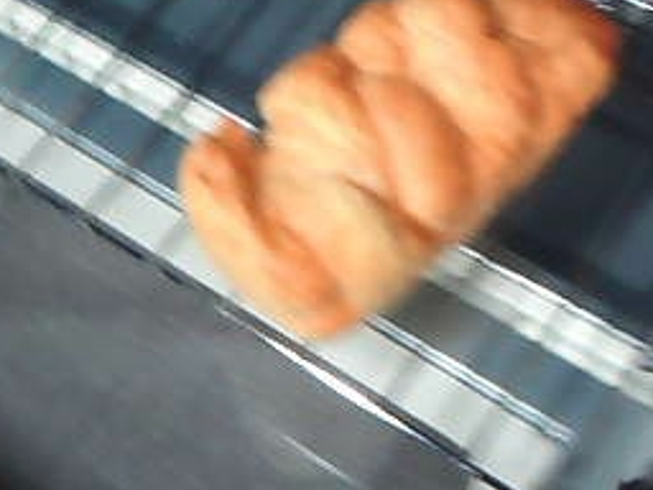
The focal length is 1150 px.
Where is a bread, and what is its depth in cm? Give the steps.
Pixel: (409, 123)
Endpoints: (329, 44), (483, 224)
Apparent span = √((483 − 329)² + (224 − 44)²) = 237 px
Physical span ≈ 5.5 cm
Depth = focal length × physical span ÷ apparent span = 1150 × 5.5 ÷ 237 = 26.7 cm
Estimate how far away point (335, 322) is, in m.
0.26
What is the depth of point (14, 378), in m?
0.37
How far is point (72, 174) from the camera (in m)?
0.39
